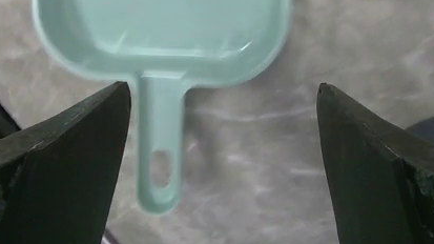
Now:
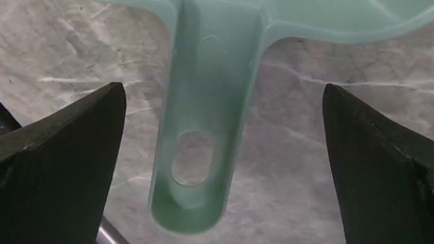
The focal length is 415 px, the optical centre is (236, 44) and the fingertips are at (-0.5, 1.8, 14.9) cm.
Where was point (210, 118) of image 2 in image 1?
[165, 140]
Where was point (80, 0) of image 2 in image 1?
[90, 85]
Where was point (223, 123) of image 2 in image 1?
[172, 143]
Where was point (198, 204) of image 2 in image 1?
[167, 199]
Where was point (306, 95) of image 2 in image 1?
[232, 128]
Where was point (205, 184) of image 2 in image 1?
[169, 185]
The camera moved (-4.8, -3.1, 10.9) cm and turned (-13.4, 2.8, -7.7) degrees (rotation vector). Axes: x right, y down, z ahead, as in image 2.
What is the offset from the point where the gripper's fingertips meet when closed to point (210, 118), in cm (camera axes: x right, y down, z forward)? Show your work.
Same point in image 1: (165, 140)
Lens distortion: small
Corrected for the turn = (165, 140) rotated by (13.4, -2.8, 7.7) degrees = (140, 30)
Shift in y = 30 - 118 = -88 px
Pixels from centre = 30 - 44 = -14 px
Depth = (focal length * move down - pixels from centre * move ahead) / shift = (415 * (-3.1) - (-14) * 10.9) / (-88) = (-1286.5 - (-152.6)) / (-88) = -1133.9 / (-88) = 12.9 cm
Right of the camera = (x - centre x) * depth / focal length = (210 - 236) * 12.9 / 415 = -0.8 cm
Down from the camera = (y - centre y) * depth / focal length = (118 - 44) * 12.9 / 415 = 2.3 cm
Offset = (right, down, depth) - fingertips = (-0.8, 2.3, 12.9) - (-0.5, 1.8, 14.9) = (-0.3, 0.5, -2.0) cm
Would closing now pinch that exact spot? maybe
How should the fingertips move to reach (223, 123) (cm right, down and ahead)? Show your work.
Same point in image 1: (172, 143)
Lens distortion: small
Corrected for the turn = (172, 143) rotated by (13.4, -2.8, 7.7) degrees = (147, 34)
Shift in y = 34 - 123 = -89 px
Pixels from centre = 34 - 44 = -10 px
Depth = (focal length * move down - pixels from centre * move ahead) / shift = (415 * (-3.1) - (-10) * 10.9) / (-89) = (-1286.5 - (-109)) / (-89) = -1177.5 / (-89) = 13.2 cm
Right of the camera = (x - centre x) * depth / focal length = (223 - 236) * 13.2 / 415 = -0.4 cm
Down from the camera = (y - centre y) * depth / focal length = (123 - 44) * 13.2 / 415 = 2.5 cm
Offset = (right, down, depth) - fingertips = (-0.4, 2.5, 13.2) - (-0.5, 1.8, 14.9) = (0.1, 0.7, -1.7) cm
Would closing now pinch that exact spot? yes
